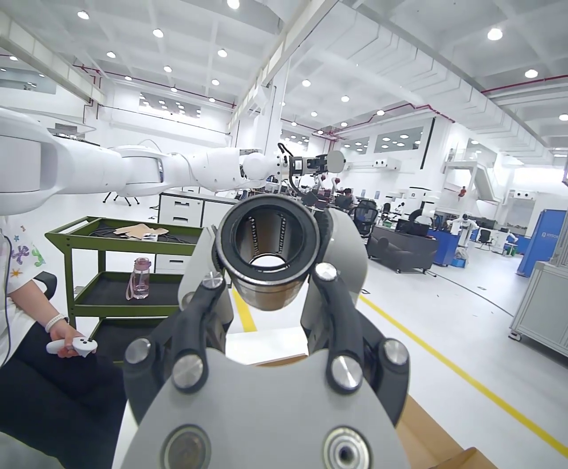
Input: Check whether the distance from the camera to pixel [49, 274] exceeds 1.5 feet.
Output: yep
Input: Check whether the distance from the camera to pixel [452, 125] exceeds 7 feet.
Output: yep
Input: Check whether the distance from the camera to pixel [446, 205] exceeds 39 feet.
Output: nope
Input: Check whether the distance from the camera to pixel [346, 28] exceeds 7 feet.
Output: yep
